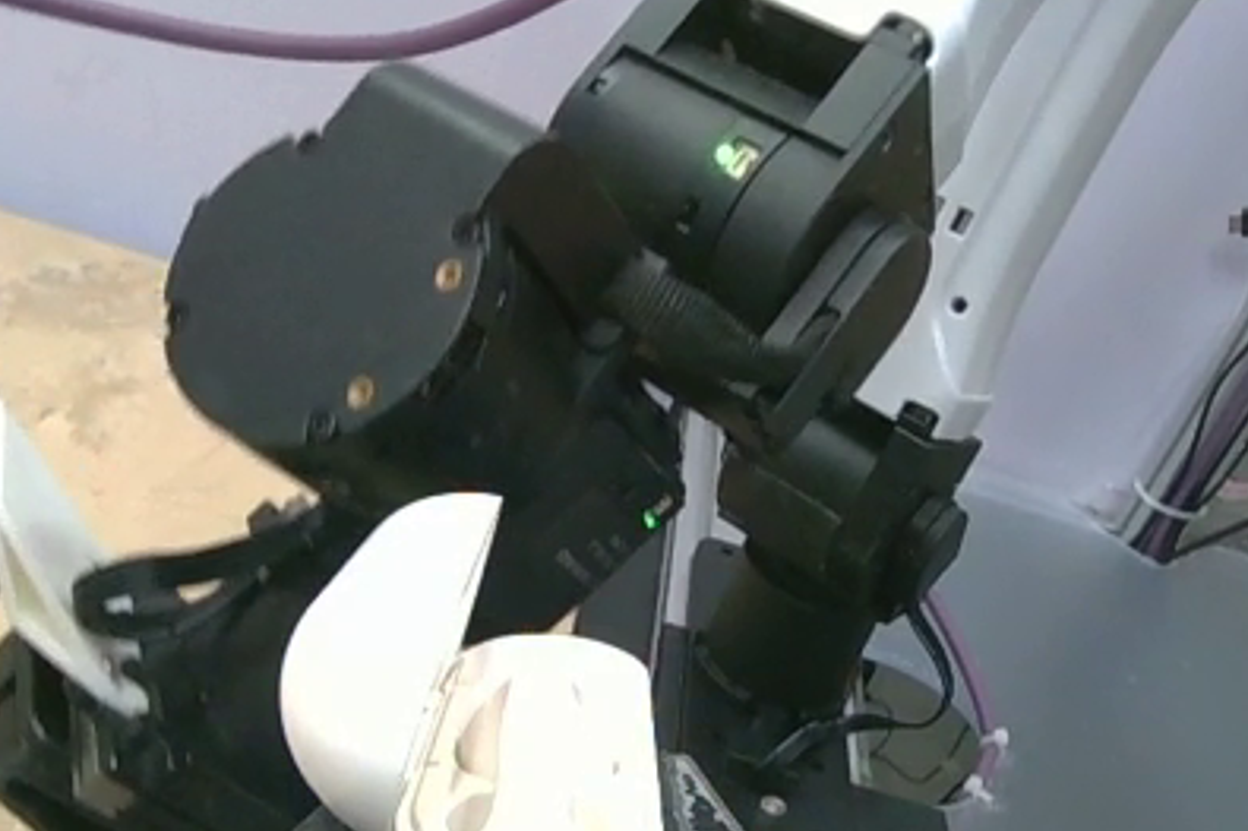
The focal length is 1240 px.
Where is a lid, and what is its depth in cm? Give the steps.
Location: (377, 636)
Endpoints: (299, 629), (447, 675)
Apparent span = sqrt((447 - 299)^2 + (675 - 629)^2) = 155 px
Physical span: about 1.4 cm
Depth = focal length * physical span / apparent span = 1240 * 1.4 / 155 = 11.2 cm
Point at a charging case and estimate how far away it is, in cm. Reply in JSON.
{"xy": [497, 763], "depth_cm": 11.5}
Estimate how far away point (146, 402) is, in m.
0.584
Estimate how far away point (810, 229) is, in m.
0.236
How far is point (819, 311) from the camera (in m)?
0.244
